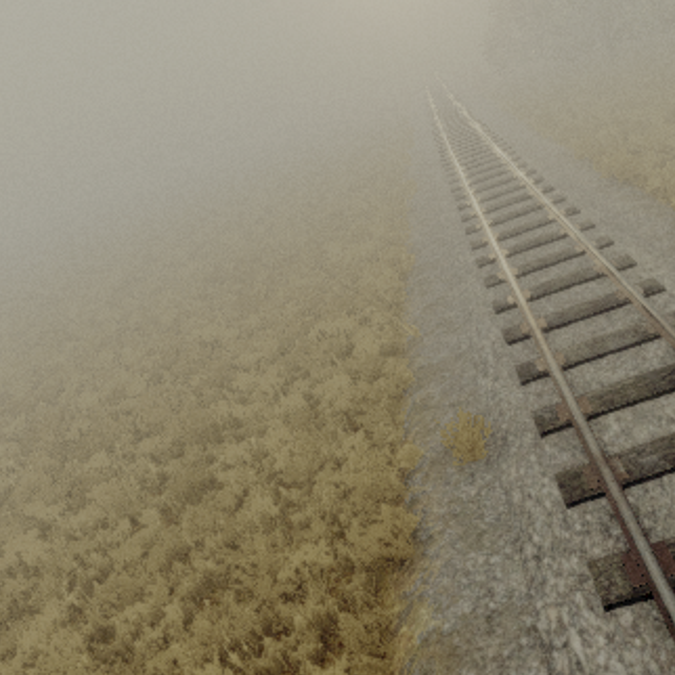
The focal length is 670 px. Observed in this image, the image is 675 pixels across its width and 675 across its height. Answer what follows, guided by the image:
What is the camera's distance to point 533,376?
346 inches

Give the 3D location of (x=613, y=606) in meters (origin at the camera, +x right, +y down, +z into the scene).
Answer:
(2.20, 2.08, 5.47)

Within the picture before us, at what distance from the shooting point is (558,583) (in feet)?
19.6

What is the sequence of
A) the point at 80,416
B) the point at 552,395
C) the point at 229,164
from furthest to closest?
the point at 229,164 → the point at 80,416 → the point at 552,395

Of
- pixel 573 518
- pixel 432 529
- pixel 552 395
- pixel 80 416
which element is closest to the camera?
pixel 573 518

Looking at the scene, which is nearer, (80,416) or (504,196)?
(80,416)

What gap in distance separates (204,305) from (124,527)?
405 inches

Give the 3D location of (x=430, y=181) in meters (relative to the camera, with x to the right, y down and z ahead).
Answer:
(3.38, -5.65, 23.29)

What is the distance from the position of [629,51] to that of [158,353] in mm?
32318

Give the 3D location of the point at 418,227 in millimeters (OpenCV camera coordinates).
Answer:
(2297, -3132, 18415)

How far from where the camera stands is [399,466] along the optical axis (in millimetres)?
9398

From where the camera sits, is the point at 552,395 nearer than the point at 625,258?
Yes

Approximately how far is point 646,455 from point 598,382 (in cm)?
164

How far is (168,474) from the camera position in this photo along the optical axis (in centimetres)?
1214

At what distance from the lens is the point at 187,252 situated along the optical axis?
29.1 meters

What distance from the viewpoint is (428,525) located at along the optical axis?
771 centimetres

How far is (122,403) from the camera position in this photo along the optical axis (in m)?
15.2

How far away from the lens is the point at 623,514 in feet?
19.4

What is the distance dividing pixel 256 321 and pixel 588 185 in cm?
890

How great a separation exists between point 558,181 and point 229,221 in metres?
18.9

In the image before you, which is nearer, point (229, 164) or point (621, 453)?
point (621, 453)
